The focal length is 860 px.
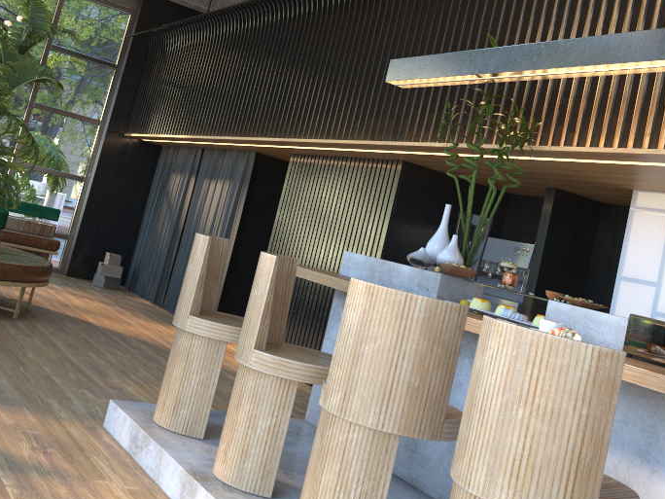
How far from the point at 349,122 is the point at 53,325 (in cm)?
313

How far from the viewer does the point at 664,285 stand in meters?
5.32

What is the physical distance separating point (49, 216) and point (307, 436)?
7824 millimetres

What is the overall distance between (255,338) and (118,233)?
8.90 metres

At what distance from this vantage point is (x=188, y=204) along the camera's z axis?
1086 centimetres

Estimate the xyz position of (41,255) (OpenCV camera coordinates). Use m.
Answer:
(-3.86, 0.05, 11.85)

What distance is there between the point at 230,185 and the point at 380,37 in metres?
3.52

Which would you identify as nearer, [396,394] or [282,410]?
[396,394]

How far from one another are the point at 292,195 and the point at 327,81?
1.59 meters

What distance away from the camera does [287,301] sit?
4.18m

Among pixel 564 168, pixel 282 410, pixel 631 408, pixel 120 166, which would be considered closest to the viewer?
pixel 631 408

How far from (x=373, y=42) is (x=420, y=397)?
4.41m

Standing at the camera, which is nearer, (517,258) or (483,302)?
(483,302)

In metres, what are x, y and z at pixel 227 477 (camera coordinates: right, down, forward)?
(-0.43, 0.94, 3.81)

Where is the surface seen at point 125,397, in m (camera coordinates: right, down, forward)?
(-1.29, 0.91, 5.67)

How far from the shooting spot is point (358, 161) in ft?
25.3

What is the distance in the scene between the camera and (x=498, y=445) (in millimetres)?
2445

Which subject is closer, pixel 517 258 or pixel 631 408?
pixel 631 408

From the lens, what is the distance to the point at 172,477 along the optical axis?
13.0 ft

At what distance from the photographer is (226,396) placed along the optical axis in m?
6.41

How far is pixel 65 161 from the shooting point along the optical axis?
11995mm

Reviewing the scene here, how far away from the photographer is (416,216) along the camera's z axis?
7241 millimetres

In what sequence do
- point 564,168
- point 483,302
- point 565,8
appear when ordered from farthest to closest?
point 564,168
point 565,8
point 483,302
